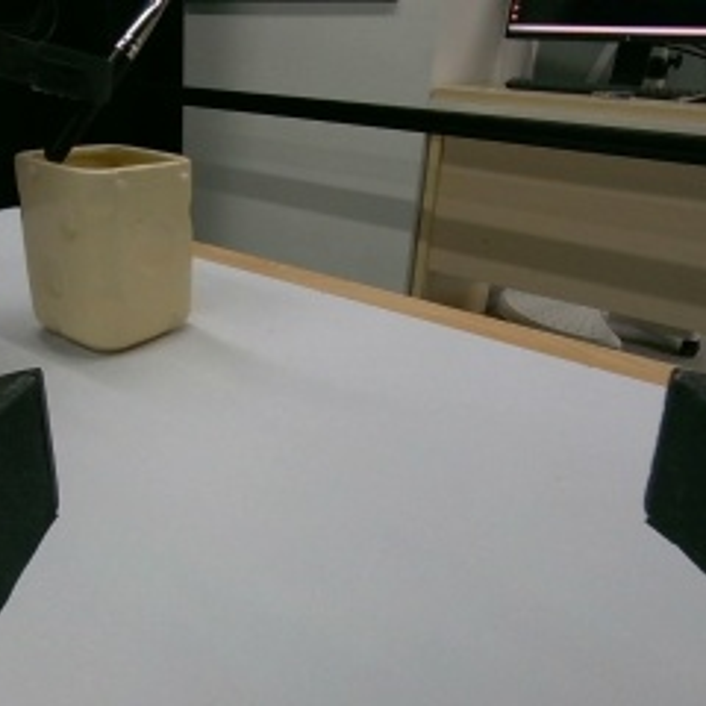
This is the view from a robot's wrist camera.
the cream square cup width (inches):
3.7
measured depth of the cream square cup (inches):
13.4
